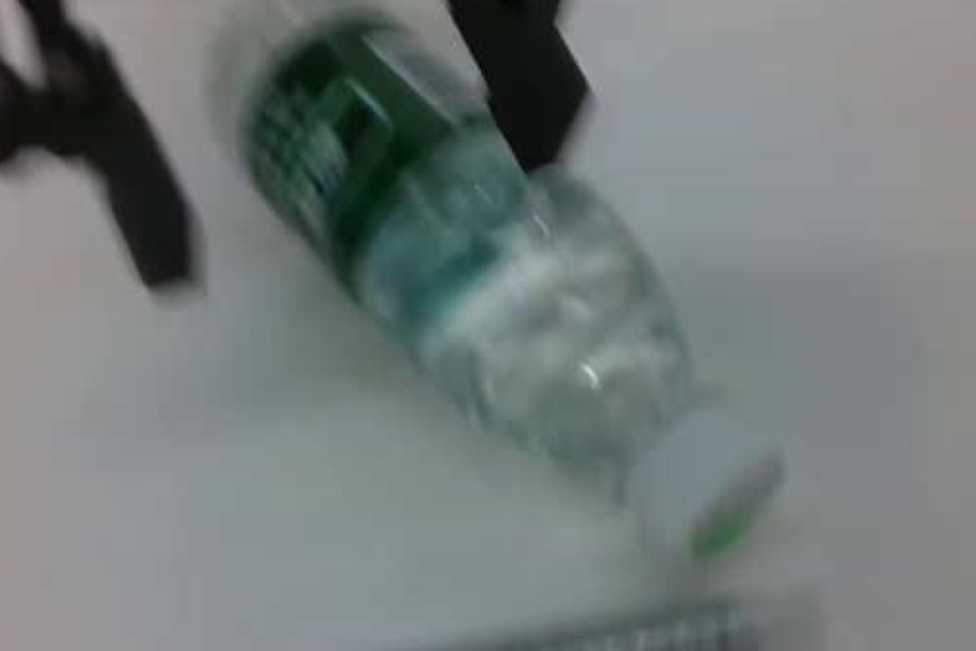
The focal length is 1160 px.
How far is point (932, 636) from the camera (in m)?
0.253
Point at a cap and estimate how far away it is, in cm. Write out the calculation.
Position in the image: (701, 482)
Opposite edges: (646, 539), (754, 431)
Size in pixels = sqrt((754 - 646)^2 + (539 - 431)^2) = 153 px
Actual size: about 3.1 cm
Distance from the camera = focal length * actual size / size in pixels = 1160 * 3.1 / 153 = 23.5 cm
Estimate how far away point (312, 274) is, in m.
0.322
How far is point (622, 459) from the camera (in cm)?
24.3
